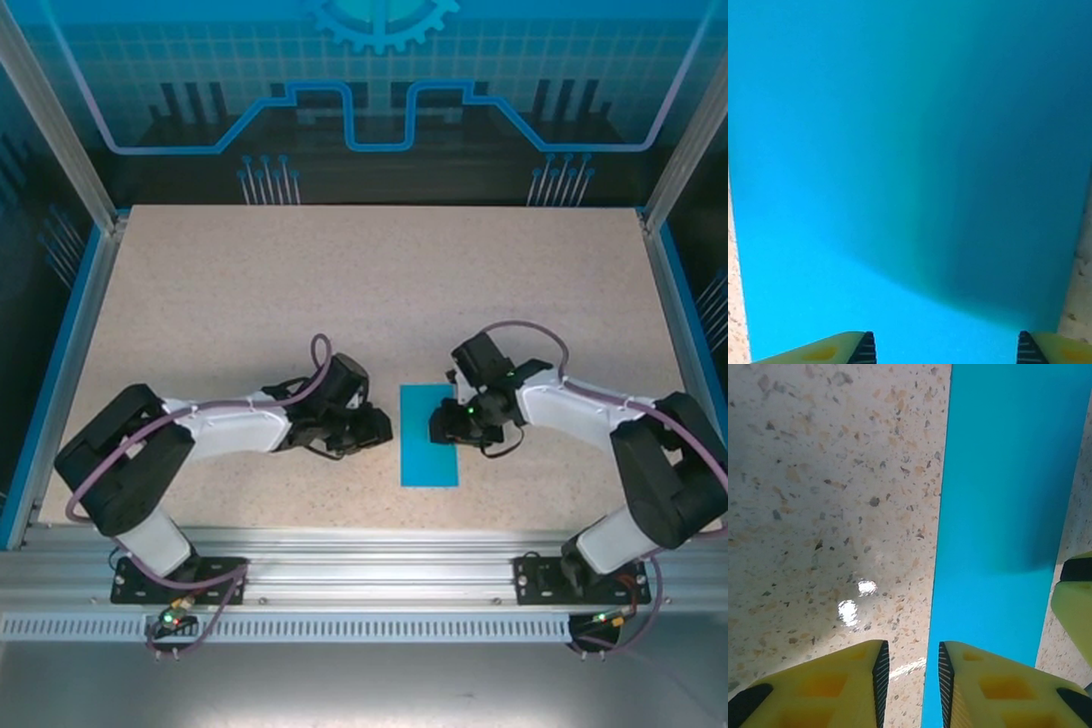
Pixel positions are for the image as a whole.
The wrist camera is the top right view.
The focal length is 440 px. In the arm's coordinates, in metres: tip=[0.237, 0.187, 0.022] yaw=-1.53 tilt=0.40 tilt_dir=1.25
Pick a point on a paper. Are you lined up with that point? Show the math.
Paper: at (916, 117)
Where the gripper would land: (971, 311)
Error right in the image: about -0.013 m
Error up in the image: about 0.047 m
Image right, in the arm's axes = (cos(yaw), sin(yaw)) = (cos(-1.53), sin(-1.53)) = (0.041, -0.999)
Image up, in the arm's axes = (-sin(yaw), cos(yaw)) = (0.999, 0.041)
Move = error right * image right + error up * image up = -0.013 * (0.041, -0.999) + 0.047 * (0.999, 0.041) = (0.046, 0.015) m
Target = tip + move = (0.237, 0.187) + (0.046, 0.015) = (0.283, 0.202) m
Length of the move = sqrt(0.046^2 + 0.015^2) = 0.048 m
Lined up (within 0.02 m)? 0.048 >= 0.02, so no
